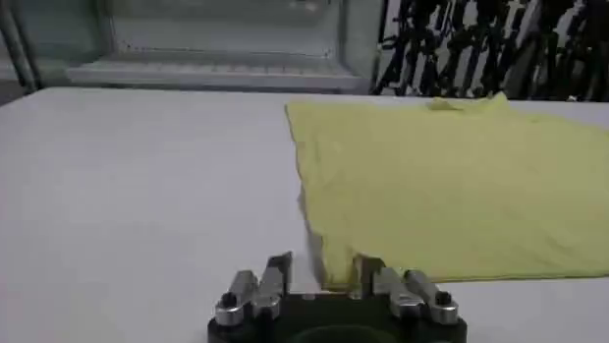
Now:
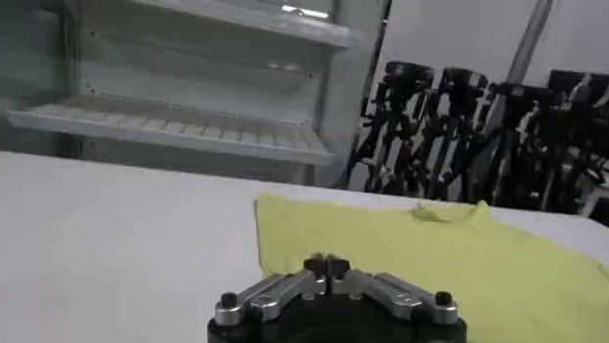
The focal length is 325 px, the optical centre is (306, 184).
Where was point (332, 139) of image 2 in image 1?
[356, 66]
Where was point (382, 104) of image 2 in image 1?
[405, 22]
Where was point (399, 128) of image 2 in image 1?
[423, 44]
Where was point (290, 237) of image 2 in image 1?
[318, 125]
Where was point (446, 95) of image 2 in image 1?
[473, 3]
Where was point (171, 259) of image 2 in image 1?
[225, 141]
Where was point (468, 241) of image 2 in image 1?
[481, 123]
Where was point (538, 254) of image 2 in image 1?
[551, 129]
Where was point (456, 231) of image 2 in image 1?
[471, 117]
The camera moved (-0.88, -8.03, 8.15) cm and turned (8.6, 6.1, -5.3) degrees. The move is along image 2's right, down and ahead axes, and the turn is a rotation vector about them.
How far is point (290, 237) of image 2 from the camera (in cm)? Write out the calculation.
Same point in image 1: (318, 125)
Lens distortion: small
Without the rotation = (318, 125) rotated by (-8.6, -6.1, 5.3) degrees = (287, 174)
Parallax in y = 174 - 237 = -63 px
Pixels from centre = 174 - 184 = -10 px
Depth = (focal length * move down - pixels from centre * move ahead) / parallax = (325 * (-8.03) - (-10) * 8.15) / (-63) = (-2609.75 - (-81.5)) / (-63) = -2528.25 / (-63) = 40.1 cm
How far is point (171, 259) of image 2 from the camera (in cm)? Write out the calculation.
Same point in image 1: (225, 141)
Lens distortion: small
Without the rotation = (225, 141) rotated by (-8.6, -6.1, 5.3) degrees = (190, 180)
Parallax in y = 180 - 259 = -79 px
Pixels from centre = 180 - 184 = -4 px
Depth = (focal length * move down - pixels from centre * move ahead) / parallax = (325 * (-8.03) - (-4) * 8.15) / (-79) = (-2609.75 - (-32.6)) / (-79) = -2577.15 / (-79) = 32.6 cm
